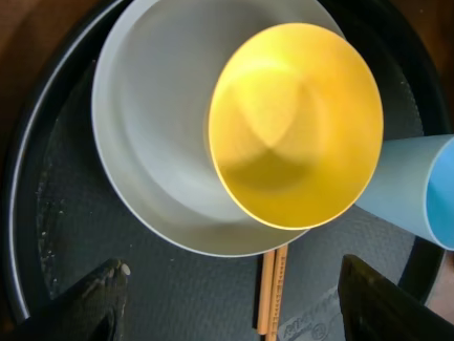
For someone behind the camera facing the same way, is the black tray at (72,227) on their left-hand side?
yes
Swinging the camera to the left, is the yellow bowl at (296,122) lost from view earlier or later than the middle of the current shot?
earlier
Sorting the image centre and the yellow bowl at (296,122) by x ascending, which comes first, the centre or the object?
the centre
